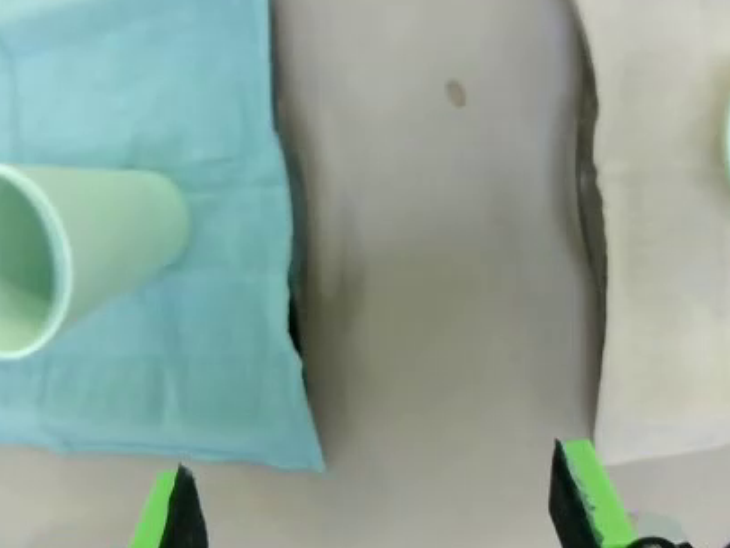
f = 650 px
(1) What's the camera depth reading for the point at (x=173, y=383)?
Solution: 40.1 centimetres
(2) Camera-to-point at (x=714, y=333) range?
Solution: 36.6 centimetres
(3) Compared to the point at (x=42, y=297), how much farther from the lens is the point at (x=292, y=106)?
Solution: 7.0 centimetres
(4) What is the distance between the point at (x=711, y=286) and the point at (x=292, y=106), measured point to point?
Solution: 27.8 centimetres
